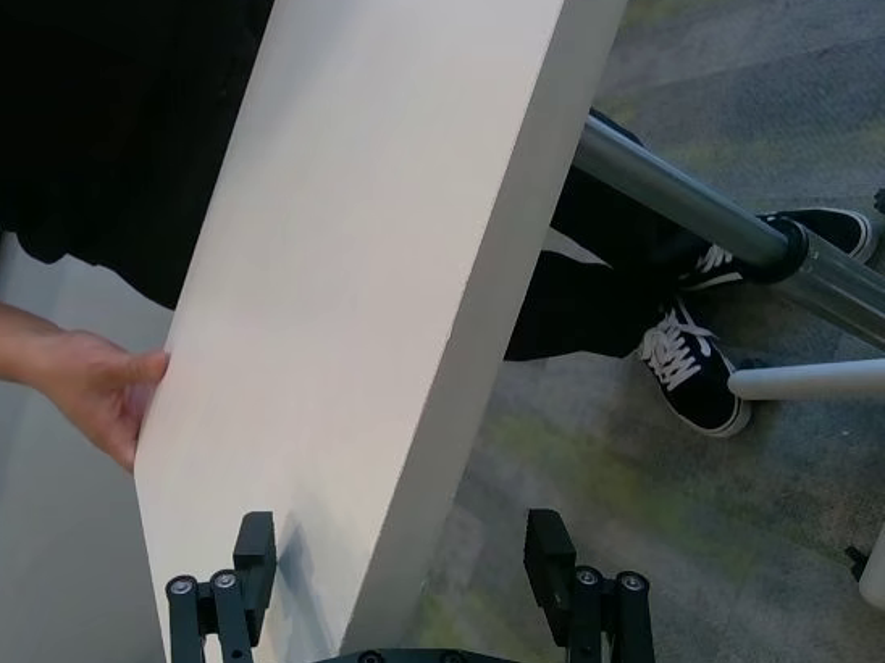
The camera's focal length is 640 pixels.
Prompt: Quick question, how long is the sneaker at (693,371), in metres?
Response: 0.181 metres, roughly.

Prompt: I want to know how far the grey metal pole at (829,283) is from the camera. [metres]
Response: It's roughly 0.458 metres from the lens.

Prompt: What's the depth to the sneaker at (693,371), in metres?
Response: It's about 0.894 metres away.

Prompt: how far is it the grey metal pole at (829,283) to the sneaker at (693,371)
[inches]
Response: My estimate is 18.1 inches.

